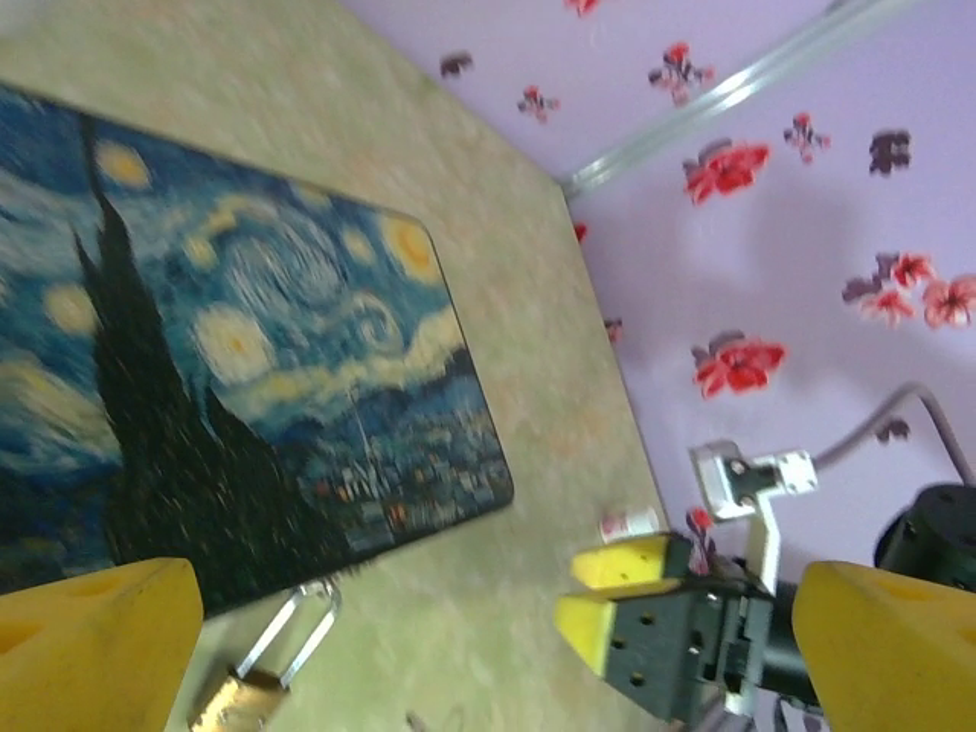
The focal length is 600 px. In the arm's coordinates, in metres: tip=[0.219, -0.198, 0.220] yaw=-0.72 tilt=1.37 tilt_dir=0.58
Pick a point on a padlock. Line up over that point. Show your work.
Padlock: at (252, 687)
Spot straight below the gripper: (116, 671)
Offset right in the picture ≈ 0.076 m
Offset up in the picture ≈ 0.020 m, after correcting for the viewing angle (in raw pixels, the point is below the landing spot)
Picture right, in the arm's axes = (cos(yaw), sin(yaw)) = (cos(-0.72), sin(-0.72)) = (0.752, -0.659)
Picture up, in the arm's axes = (-sin(yaw), cos(yaw)) = (0.659, 0.752)
Move = offset right · picture right + offset up · picture up = 0.076 · (0.752, -0.659) + 0.020 · (0.659, 0.752) = (0.070, -0.035) m
New position = tip + move = (0.219, -0.198) + (0.070, -0.035) = (0.289, -0.233) m
Distance to move = √(0.070² + (-0.035)²) = 0.078 m
Lined up before moving (within 0.02 m)? 0.078 ≥ 0.02, so no
